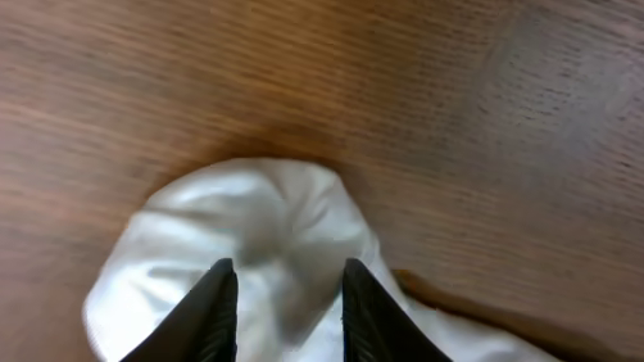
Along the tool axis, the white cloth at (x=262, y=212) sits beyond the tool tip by 0.019 meters.
